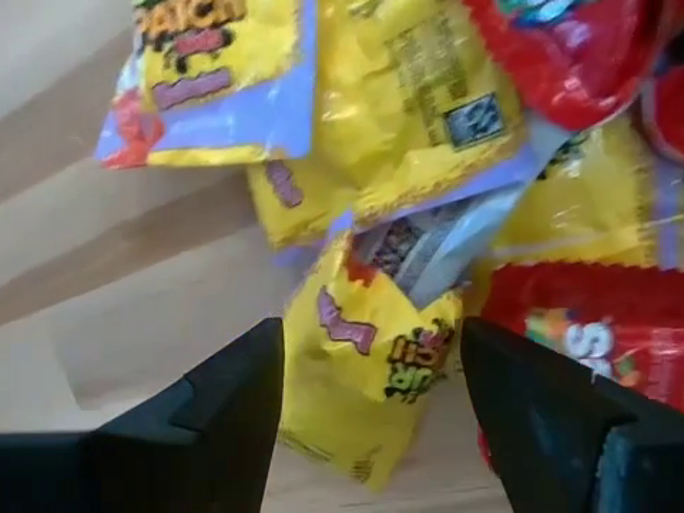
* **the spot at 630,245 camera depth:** 11.1 cm.
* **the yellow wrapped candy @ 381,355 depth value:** 10.7 cm.
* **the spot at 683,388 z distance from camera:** 11.3 cm.
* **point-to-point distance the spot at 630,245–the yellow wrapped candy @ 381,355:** 6.6 cm.
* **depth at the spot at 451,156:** 11.1 cm.
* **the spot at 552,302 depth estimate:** 11.7 cm.
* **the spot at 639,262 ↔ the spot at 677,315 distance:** 1.6 cm.
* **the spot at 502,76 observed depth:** 10.6 cm.
